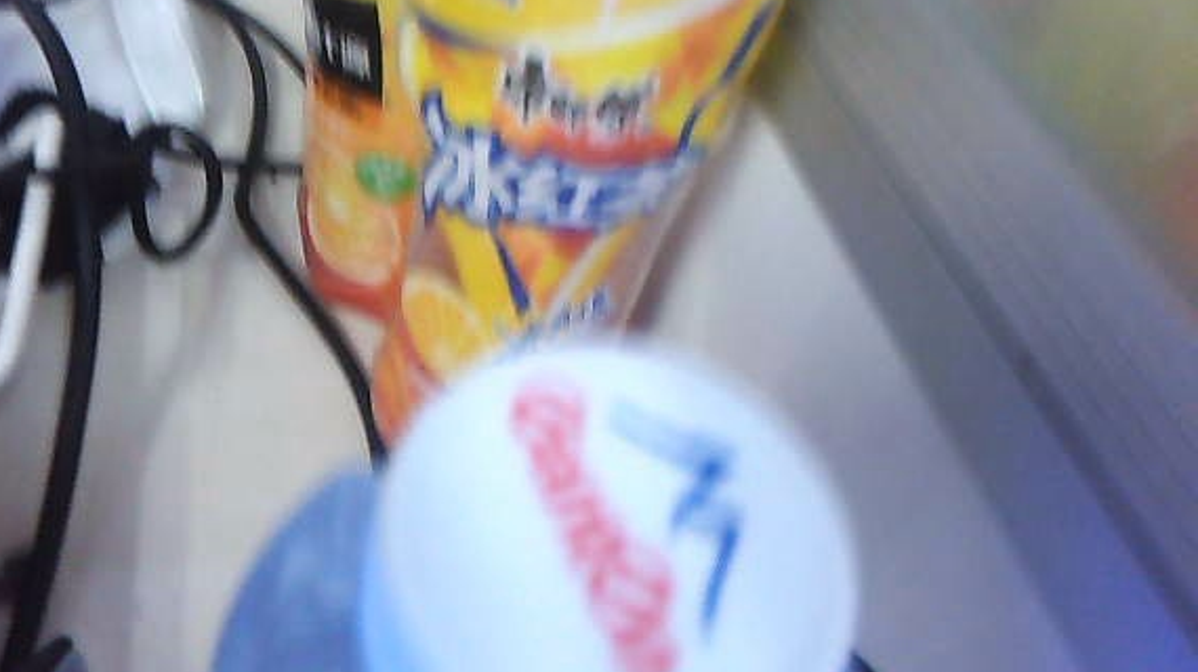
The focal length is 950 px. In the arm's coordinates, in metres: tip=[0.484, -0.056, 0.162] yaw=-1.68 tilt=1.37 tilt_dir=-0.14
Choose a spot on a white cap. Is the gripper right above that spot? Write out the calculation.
White cap: at (612, 589)
Where the gripper would land: (448, 637)
Gap right in the picture ≈ 0.009 m
Gap up in the picture ≈ -0.014 m (measured in the arm's xy plane; from this camera angle, the point appears above the landing spot)
Picture right, in the arm's axes = (cos(yaw), sin(yaw)) = (cos(-1.68), sin(-1.68)) = (-0.109, -0.994)
Picture up, in the arm's axes = (-sin(yaw), cos(yaw)) = (0.994, -0.109)
Move = gap right × picture right + gap up × picture up = 0.009 × (-0.109, -0.994) + (-0.014) × (0.994, -0.109) = (-0.015, -0.007) m
New position = tip + move = (0.484, -0.056) + (-0.015, -0.007) = (0.469, -0.063) m
Length of the move = √((-0.015)² + (-0.007)²) = 0.017 m
Lined up (within 0.02 m)? 0.017 < 0.02, so yes
